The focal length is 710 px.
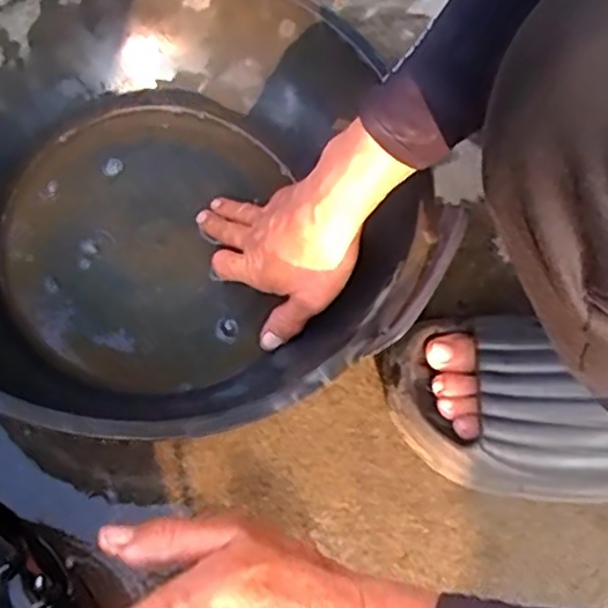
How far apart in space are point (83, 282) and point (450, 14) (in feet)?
1.095

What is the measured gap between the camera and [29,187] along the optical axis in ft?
1.848

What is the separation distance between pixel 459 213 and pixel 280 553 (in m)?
0.229

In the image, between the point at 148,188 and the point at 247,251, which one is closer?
the point at 247,251

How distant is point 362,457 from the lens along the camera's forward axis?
0.543 metres

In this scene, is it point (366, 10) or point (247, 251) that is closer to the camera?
point (247, 251)

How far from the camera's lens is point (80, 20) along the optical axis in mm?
550

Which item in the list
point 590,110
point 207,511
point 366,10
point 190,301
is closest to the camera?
point 590,110

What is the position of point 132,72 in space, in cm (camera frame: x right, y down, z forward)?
(-15.0, -20.2, 59.3)

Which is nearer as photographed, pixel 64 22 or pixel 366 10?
pixel 64 22

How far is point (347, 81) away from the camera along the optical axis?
55.7 cm

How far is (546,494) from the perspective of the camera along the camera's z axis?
53.4 centimetres

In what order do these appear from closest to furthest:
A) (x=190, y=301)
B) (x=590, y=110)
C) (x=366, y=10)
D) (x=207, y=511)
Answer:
(x=590, y=110)
(x=207, y=511)
(x=190, y=301)
(x=366, y=10)

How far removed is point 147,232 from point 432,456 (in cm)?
28.5

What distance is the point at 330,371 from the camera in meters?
0.422

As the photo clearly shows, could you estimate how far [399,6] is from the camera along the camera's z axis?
28.70 inches

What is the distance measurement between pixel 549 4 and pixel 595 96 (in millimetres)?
55

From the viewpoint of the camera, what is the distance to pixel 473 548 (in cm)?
52.2

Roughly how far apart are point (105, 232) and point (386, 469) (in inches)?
11.45

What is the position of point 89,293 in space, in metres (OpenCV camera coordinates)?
(-0.170, -0.009, 0.547)

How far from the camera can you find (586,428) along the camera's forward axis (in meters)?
0.512

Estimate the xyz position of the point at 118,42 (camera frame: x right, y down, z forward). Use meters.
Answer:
(-0.157, -0.222, 0.573)

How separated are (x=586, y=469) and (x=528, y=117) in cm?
37.4
